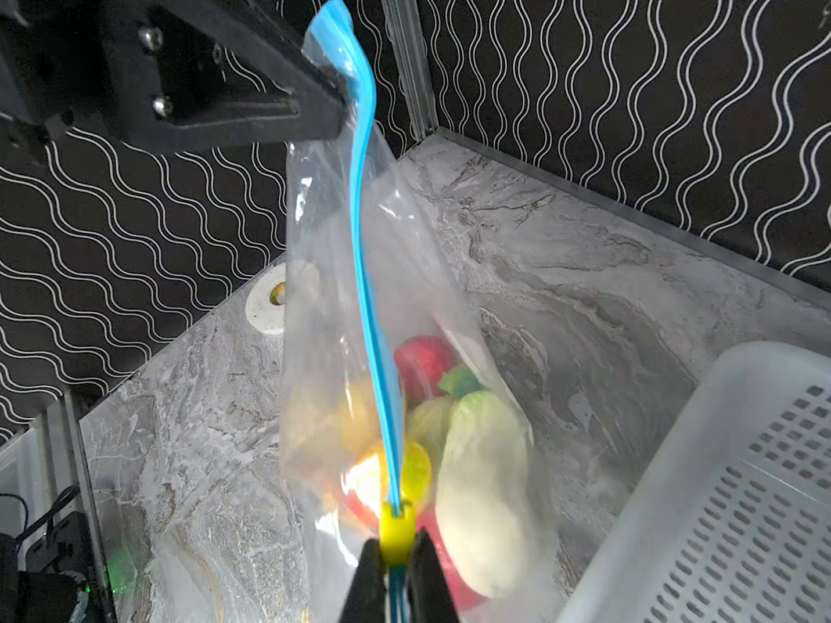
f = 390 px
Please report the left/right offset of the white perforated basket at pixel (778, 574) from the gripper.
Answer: right 277 mm
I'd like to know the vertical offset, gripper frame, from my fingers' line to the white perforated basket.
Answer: down 181 mm
